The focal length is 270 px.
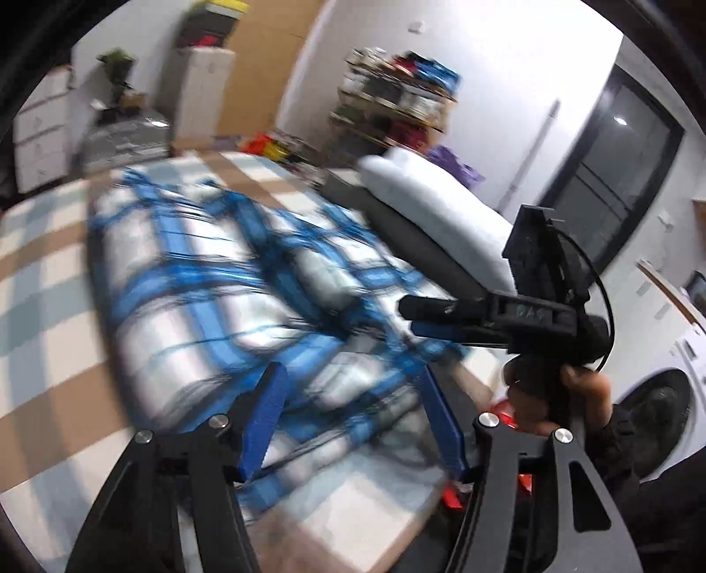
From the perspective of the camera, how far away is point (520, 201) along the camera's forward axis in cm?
124.5

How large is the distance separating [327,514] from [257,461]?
0.422 feet

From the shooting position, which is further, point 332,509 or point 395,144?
point 395,144

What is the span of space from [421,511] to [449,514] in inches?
1.35

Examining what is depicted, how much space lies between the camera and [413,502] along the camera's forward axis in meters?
0.180

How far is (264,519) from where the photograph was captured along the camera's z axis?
0.131 metres

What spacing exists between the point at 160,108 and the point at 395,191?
170.5cm

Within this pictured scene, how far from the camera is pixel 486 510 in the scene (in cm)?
4.2

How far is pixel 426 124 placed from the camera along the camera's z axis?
112.1 centimetres

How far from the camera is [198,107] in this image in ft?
3.420

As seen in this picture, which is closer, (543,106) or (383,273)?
(383,273)

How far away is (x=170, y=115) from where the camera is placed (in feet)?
3.300

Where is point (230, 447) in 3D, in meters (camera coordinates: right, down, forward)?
(-0.035, 0.042, 0.065)

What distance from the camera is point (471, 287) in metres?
0.386

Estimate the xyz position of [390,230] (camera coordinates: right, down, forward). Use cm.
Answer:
(6.6, -12.1, 44.3)

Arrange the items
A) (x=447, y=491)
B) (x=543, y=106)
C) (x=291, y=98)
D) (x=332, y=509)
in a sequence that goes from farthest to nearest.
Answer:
(x=291, y=98), (x=543, y=106), (x=447, y=491), (x=332, y=509)

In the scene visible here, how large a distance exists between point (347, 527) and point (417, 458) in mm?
93
